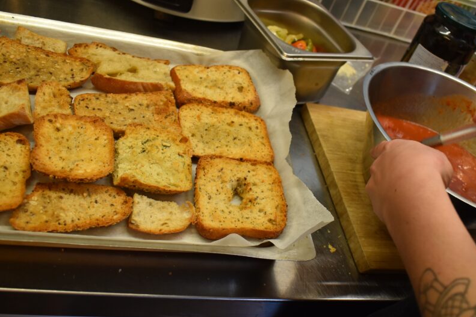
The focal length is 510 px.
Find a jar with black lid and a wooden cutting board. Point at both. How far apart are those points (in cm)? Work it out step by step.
Jar with black lid: pixel (445, 39), depth ≈ 78.5 cm
Wooden cutting board: pixel (348, 185), depth ≈ 68.2 cm
Gap in the image plane ≈ 27.9 cm
Depth gap = 78.5 - 68.2 = 10.3 cm
Straight-line distance = √(gap in the image plane² + depth gap²) = √(27.9² + 10.3²) = 29.7 cm
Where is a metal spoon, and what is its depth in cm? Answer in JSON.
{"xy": [468, 131], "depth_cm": 59.3}
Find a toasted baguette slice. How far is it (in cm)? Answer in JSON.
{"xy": [71, 207], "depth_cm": 55.8}
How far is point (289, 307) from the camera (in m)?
0.565
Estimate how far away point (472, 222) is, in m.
0.593
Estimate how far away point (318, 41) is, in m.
0.840
